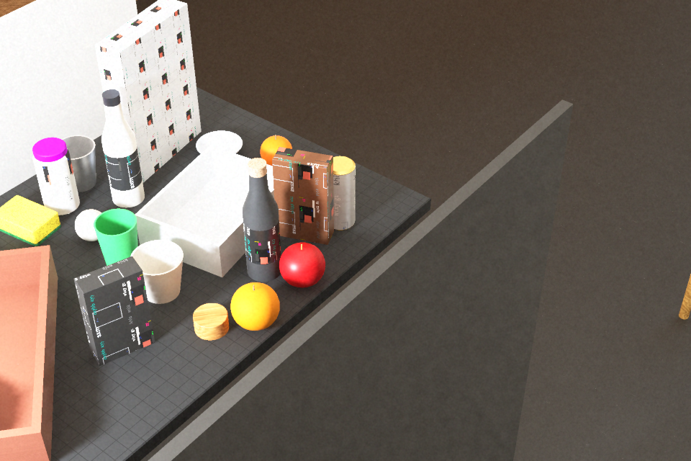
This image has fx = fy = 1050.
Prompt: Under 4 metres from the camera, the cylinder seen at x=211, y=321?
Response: yes

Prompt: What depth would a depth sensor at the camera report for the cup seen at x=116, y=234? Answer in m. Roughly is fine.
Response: 1.8 metres

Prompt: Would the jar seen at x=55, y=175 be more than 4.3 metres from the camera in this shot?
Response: no

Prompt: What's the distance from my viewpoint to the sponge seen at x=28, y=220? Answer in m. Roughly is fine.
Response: 1.9 metres

